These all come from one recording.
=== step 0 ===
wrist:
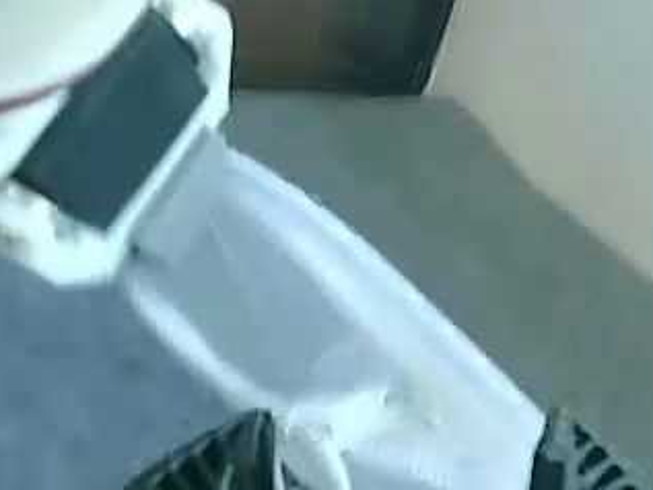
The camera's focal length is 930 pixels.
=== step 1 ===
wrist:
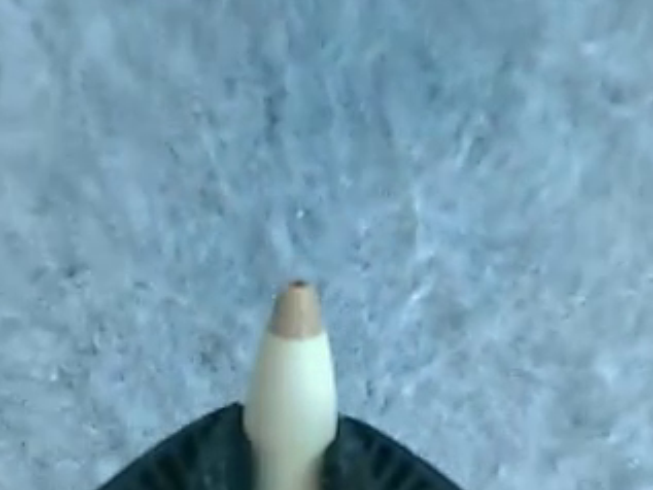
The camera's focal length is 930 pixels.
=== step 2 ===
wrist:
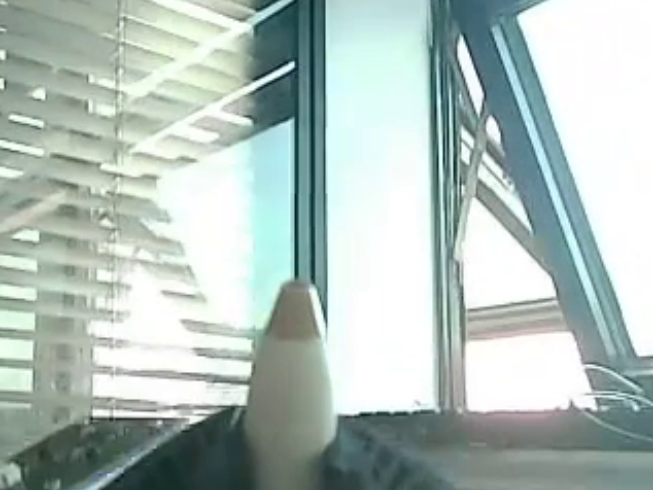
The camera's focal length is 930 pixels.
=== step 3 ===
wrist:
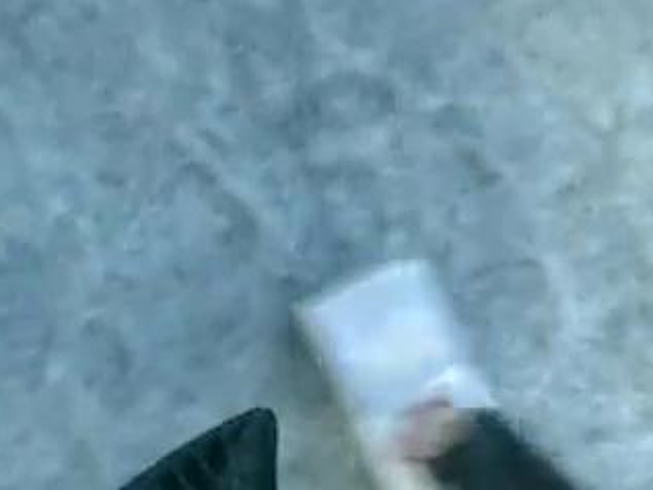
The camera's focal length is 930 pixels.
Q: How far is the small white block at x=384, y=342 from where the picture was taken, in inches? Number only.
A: 4.9
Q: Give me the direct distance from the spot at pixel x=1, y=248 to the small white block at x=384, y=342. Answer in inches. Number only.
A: 2.1
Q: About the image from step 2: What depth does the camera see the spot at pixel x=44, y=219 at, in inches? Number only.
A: 28.1
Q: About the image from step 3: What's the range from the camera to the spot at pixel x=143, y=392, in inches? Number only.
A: 5.1
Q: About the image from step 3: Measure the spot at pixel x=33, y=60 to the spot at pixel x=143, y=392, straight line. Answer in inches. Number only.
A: 1.9
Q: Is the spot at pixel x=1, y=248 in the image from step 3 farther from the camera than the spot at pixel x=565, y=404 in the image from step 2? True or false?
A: False.
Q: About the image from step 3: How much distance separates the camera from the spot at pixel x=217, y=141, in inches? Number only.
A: 5.1
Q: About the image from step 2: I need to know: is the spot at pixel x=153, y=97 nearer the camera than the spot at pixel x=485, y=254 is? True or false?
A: True.
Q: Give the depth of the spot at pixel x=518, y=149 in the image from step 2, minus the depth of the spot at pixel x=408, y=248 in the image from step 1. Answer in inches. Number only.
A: 29.7
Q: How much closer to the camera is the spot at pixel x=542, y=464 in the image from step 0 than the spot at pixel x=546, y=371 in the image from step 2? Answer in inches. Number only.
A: 32.2
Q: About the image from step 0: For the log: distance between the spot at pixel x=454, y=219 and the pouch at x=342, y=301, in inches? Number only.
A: 16.5
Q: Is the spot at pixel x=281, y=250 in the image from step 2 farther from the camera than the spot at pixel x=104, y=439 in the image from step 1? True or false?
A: True.
